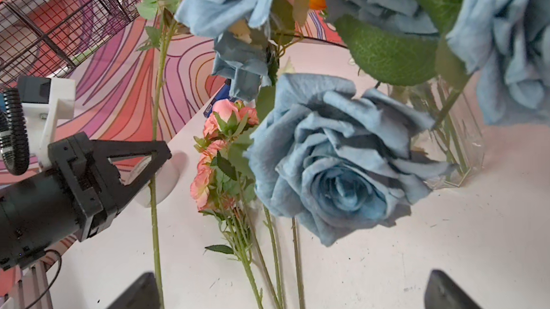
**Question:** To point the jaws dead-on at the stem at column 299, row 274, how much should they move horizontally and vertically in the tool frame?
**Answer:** Right by 0.3 cm; down by 26.8 cm.

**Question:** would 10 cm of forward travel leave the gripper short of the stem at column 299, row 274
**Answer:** Yes.

